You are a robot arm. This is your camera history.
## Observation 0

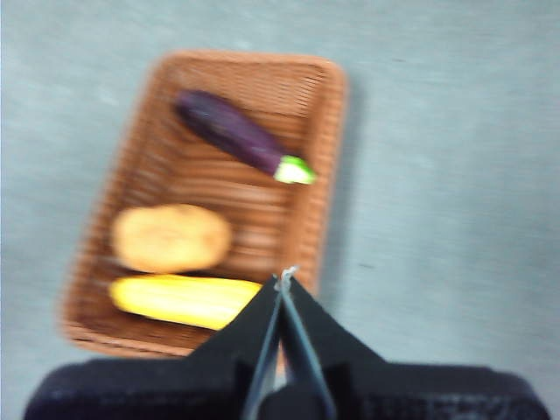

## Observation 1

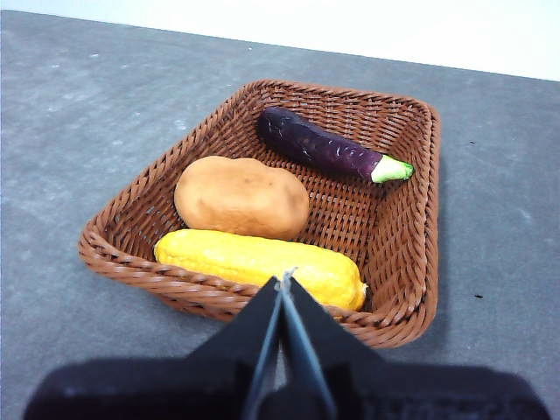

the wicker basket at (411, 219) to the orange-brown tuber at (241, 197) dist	10.7 centimeters.
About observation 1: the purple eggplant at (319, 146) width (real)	3.6 centimeters.
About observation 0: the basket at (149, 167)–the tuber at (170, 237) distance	9.9 centimeters.
